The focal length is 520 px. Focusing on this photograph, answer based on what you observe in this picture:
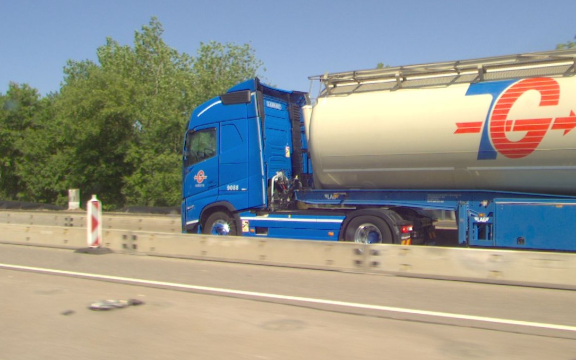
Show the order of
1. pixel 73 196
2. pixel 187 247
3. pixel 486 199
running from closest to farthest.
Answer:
pixel 486 199 < pixel 187 247 < pixel 73 196

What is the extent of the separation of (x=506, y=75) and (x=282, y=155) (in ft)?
15.9

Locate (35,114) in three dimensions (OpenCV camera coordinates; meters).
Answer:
(-18.51, -4.62, 40.39)

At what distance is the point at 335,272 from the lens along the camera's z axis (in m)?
9.45

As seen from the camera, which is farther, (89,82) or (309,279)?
(89,82)

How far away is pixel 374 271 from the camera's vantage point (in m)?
9.06

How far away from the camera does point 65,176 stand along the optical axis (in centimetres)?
3841

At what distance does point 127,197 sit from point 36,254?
70.8 ft

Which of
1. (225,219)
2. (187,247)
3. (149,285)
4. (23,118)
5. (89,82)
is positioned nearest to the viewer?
(149,285)

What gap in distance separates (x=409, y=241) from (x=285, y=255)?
7.80 feet

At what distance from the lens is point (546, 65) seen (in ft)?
29.7

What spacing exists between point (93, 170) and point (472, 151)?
1173 inches

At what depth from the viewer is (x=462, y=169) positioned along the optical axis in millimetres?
9523

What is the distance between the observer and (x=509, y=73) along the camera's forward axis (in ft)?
30.8

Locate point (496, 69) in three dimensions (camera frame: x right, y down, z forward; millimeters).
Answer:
(3940, -2015, 9546)

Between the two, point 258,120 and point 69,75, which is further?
point 69,75

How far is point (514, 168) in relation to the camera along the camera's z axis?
9015 millimetres

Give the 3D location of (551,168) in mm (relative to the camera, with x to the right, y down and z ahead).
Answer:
(4572, -198, 8687)

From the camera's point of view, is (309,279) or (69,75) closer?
(309,279)

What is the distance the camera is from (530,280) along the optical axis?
767 centimetres

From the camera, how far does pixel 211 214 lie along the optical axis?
12.5m

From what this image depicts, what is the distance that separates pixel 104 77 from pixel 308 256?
26216 millimetres

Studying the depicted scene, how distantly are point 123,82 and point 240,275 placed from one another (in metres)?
26.6
